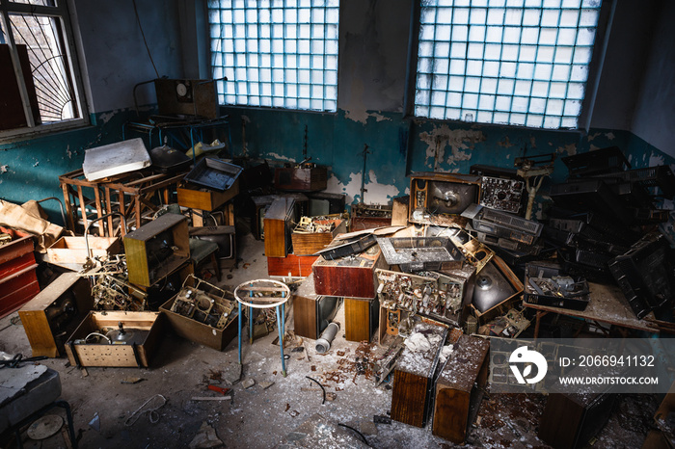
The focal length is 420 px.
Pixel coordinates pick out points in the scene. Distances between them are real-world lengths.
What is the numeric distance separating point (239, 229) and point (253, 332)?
325 cm

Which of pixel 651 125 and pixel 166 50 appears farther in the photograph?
pixel 166 50

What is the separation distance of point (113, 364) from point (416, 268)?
12.1 feet

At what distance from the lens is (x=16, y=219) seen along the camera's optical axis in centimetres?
594

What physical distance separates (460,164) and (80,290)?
257 inches

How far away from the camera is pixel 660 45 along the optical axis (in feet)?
19.4

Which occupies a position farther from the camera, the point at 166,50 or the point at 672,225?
the point at 166,50

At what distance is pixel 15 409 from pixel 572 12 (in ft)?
28.5

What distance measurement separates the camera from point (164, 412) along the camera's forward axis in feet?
14.1

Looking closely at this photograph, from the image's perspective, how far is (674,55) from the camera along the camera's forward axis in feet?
17.6

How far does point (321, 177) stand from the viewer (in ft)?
28.1

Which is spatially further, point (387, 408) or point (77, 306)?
point (77, 306)

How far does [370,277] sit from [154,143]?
609 cm

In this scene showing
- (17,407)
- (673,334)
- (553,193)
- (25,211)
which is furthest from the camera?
(25,211)

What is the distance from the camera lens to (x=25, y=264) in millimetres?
5875

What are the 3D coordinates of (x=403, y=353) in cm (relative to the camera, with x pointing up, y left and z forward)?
(-132, -68, 428)

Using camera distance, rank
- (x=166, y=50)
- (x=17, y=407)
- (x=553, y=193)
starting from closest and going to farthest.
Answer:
(x=17, y=407), (x=553, y=193), (x=166, y=50)

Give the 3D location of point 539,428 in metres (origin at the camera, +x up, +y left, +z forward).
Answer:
(-1.97, -1.95, 4.03)

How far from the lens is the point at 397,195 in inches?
335

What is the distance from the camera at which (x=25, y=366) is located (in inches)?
124

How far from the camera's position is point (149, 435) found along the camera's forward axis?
4.02 m

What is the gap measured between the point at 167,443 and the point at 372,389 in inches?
83.7

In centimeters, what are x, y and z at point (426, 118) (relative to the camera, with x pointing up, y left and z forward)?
(203, -171, 801)
